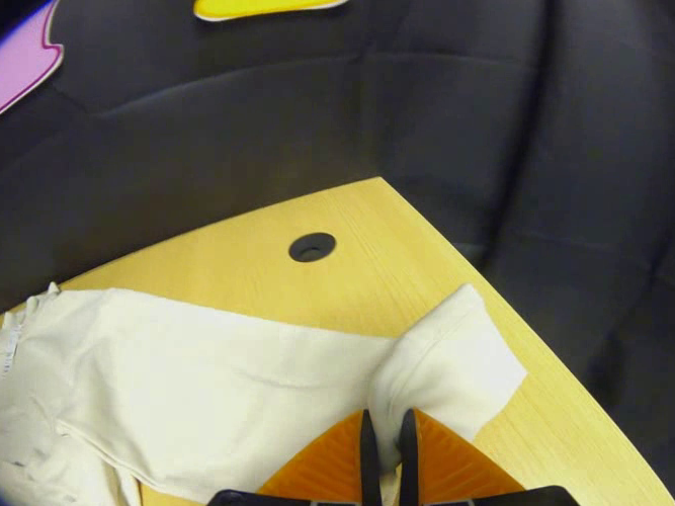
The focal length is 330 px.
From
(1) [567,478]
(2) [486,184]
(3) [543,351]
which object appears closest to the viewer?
(1) [567,478]

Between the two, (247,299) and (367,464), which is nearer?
(367,464)

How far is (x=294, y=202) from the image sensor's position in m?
0.458

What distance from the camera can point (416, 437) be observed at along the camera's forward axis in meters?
0.094

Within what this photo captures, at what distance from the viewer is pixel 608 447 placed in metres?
0.121

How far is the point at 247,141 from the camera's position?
379mm

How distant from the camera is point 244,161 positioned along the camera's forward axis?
0.398m

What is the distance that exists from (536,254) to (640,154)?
258mm

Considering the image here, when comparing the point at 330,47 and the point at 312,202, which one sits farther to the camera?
the point at 312,202

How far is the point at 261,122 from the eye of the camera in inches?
14.43

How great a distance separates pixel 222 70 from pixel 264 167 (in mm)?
163

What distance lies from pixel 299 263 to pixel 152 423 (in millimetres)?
228

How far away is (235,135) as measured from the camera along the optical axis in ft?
1.204

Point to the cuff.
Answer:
[456,363]

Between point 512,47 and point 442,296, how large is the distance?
0.426 metres

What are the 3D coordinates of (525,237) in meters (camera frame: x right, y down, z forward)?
(0.302, -0.034, 0.462)

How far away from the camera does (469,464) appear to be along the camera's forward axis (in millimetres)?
72

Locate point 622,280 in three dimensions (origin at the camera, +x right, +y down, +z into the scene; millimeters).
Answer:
(452, 41, 369)
